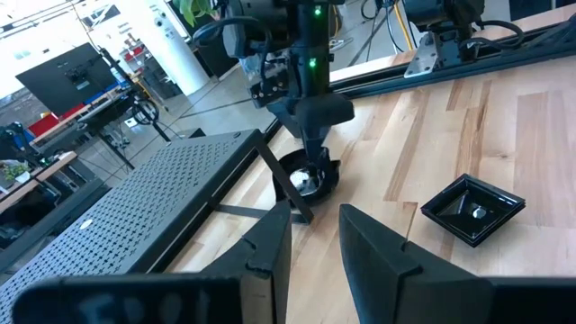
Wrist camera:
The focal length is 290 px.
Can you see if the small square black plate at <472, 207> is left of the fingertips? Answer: no
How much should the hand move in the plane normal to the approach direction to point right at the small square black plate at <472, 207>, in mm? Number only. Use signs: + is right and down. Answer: 167, 80
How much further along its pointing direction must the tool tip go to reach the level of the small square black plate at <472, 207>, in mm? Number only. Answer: 154
